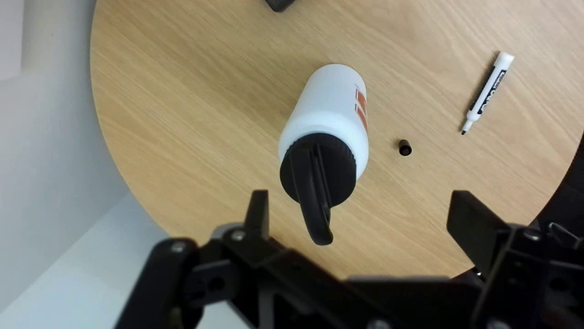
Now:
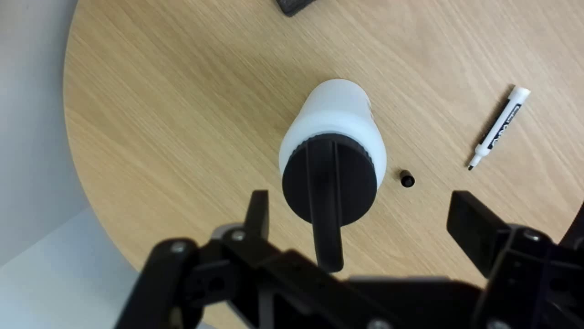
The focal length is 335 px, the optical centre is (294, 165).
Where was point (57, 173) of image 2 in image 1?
[100, 168]
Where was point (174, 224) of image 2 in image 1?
[205, 204]
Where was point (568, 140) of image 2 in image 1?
[556, 97]
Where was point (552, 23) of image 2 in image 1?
out of view
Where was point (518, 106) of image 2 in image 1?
[503, 72]
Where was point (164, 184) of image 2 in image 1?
[192, 172]
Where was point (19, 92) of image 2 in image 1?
[58, 106]
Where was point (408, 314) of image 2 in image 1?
on the gripper
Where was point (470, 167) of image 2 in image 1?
[463, 132]
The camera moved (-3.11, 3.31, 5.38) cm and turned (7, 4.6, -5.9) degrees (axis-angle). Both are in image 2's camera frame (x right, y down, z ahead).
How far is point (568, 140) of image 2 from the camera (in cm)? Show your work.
Match in image 1: (556, 97)
Lens distortion: small
With the camera's turn undone = (556, 97) rotated by (-7, -4.6, 5.9) degrees = (516, 165)
Parallax in x = 516 - 568 = -52 px
Pixels from centre = 516 - 294 = 222 px
Depth = (focal length * move right - pixels from centre * move ahead) / parallax = (335 * (-3.11) - 222 * 5.38) / (-52) = (-1041.85 - 1194.36) / (-52) = -2236.21 / (-52) = 43.0 cm
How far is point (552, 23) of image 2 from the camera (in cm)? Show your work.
Match in image 1: out of view, so can't triangulate
Estimated depth ~ 38.8 cm
